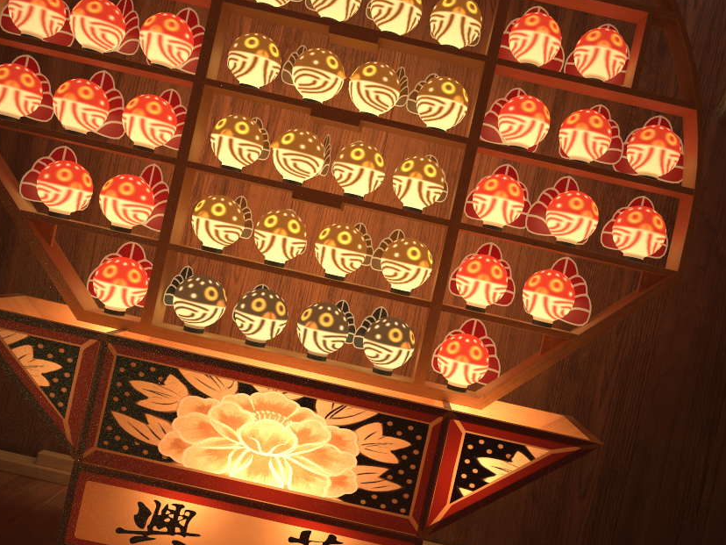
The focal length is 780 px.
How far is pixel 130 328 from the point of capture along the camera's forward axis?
2.06 meters

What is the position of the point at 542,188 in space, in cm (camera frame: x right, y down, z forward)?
(61, -29, 263)

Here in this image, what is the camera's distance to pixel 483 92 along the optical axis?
2.01m

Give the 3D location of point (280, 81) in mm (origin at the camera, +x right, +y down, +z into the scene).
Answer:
(-281, -652, 2661)

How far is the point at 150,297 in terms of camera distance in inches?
80.9

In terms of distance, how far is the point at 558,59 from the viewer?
2.12 meters

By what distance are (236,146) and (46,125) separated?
3.33 ft

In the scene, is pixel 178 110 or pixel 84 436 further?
pixel 178 110

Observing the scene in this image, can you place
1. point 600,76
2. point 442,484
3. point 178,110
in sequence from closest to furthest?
point 442,484 < point 600,76 < point 178,110

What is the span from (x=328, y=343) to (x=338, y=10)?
87 cm

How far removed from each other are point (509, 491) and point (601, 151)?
2.98ft

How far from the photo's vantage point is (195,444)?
1.93 meters

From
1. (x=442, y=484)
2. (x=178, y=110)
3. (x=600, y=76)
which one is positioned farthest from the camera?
(x=178, y=110)

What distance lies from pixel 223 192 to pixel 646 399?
162 centimetres

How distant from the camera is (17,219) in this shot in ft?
6.78

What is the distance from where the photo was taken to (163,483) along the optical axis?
76.1 inches

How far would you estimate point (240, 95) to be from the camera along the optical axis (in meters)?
2.08

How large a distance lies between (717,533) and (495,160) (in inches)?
58.9

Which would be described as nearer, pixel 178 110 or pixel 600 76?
pixel 600 76

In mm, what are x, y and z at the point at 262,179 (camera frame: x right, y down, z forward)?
(-261, -243, 2039)

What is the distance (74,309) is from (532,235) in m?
1.47

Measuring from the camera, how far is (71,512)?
6.38 feet
